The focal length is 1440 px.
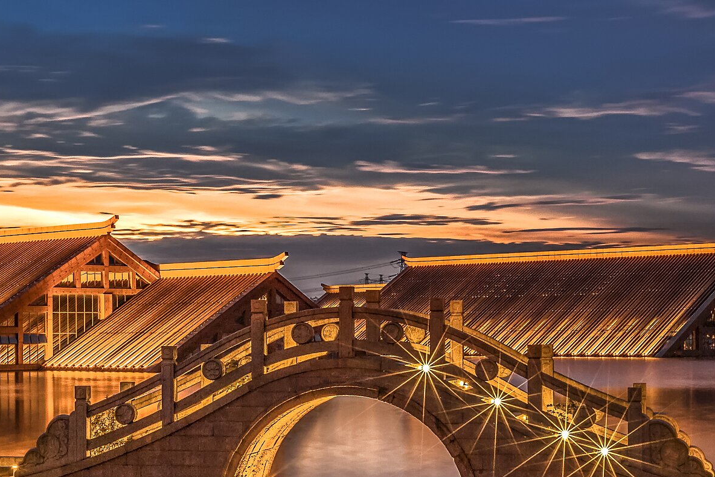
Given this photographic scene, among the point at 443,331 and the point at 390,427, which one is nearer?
the point at 443,331

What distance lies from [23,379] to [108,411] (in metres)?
47.5

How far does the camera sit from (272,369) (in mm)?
24058

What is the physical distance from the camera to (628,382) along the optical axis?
63372mm

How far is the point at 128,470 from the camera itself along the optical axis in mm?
24356

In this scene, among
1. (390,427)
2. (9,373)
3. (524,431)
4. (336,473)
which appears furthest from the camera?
(9,373)

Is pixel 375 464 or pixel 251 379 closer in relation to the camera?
pixel 251 379

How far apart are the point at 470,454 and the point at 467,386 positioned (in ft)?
3.79

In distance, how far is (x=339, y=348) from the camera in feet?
77.9

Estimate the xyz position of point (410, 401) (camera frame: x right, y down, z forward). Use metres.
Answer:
(0.86, 2.65, 23.45)

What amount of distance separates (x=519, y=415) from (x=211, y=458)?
5240 millimetres

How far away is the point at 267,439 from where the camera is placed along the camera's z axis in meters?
25.6

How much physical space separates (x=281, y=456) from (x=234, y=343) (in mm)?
13665

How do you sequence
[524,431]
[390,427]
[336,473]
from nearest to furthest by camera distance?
[524,431] → [336,473] → [390,427]

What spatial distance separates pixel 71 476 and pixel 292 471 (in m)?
10.1

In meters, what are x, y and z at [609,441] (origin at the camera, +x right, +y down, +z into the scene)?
(4.03, 3.26, 23.41)

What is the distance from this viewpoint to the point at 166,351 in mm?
24567

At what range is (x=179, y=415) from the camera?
2458cm

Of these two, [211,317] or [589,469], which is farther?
[211,317]

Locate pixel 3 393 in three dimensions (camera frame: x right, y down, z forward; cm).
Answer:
(-1473, 647, 5877)

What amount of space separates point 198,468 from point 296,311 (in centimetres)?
319

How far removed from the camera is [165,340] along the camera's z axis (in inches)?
3011

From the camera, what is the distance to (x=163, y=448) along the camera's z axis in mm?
24394
